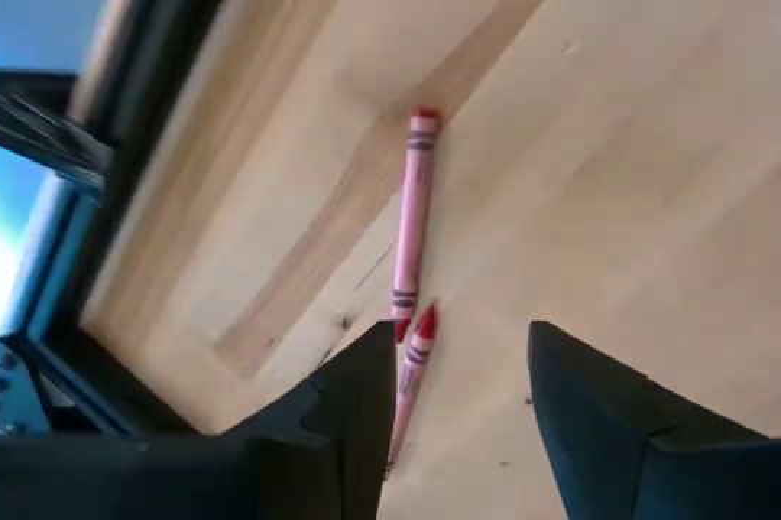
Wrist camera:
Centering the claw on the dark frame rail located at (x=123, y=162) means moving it 5 in to the left and 1 in up.
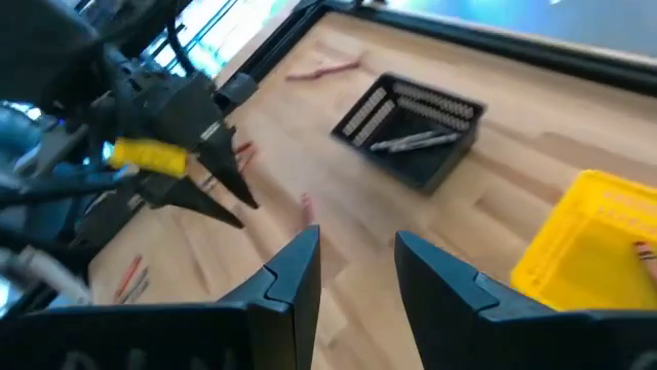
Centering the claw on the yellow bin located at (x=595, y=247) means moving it 8 in to the right and 4 in down.
